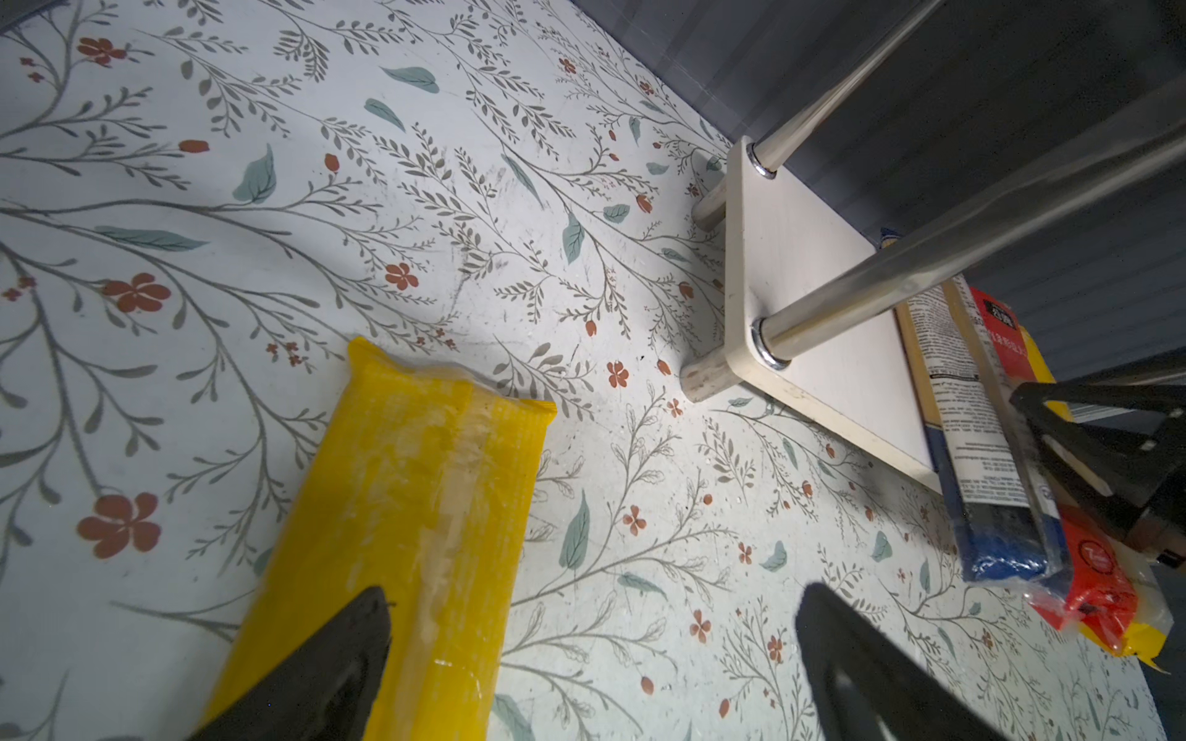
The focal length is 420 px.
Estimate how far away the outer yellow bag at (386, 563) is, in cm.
14.0
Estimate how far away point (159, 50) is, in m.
0.183
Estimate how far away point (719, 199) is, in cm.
33.9
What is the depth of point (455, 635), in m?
0.138
